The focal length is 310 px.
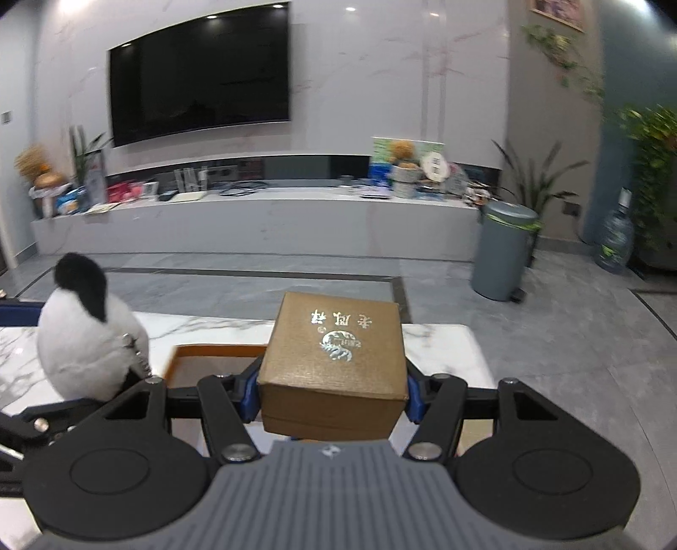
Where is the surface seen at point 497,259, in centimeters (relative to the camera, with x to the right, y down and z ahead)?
(74.7, -12.4, 128.1)

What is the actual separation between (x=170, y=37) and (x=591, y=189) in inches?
113.05

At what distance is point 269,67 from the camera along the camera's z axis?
134.2cm

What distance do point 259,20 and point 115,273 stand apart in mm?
1676

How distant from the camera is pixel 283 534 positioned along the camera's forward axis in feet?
0.117

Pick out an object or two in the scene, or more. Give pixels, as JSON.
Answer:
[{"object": "stiff brown cardboard box", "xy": [334, 360]}]

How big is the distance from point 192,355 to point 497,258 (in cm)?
134.3

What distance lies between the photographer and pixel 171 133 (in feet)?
5.002

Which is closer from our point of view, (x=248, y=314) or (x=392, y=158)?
(x=248, y=314)

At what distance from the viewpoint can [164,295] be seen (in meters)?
1.393

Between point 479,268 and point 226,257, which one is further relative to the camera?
point 226,257

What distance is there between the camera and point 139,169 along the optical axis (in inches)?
68.53

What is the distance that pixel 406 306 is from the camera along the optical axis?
4.273 ft

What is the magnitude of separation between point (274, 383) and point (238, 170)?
192.7 centimetres

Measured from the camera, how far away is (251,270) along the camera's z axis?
159.9cm

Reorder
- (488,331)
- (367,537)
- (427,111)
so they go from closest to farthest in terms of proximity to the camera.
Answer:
(367,537) < (488,331) < (427,111)

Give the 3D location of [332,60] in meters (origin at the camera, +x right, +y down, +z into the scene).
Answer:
(0.006, -1.211, 1.377)

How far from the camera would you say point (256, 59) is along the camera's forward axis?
131.3cm
